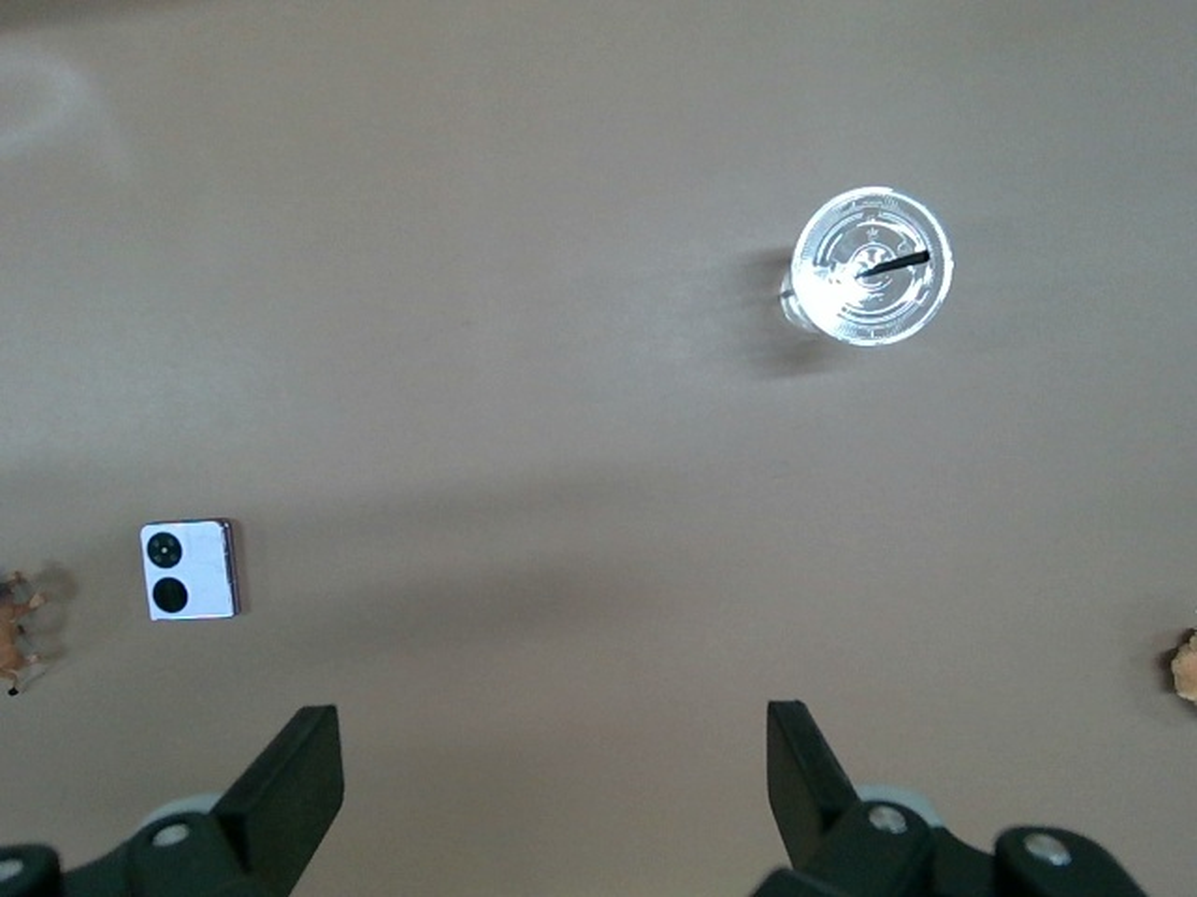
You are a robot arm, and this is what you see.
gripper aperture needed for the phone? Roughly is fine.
About 3 in.
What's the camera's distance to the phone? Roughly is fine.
About 24 in.
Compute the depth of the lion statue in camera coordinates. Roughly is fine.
About 24 in.
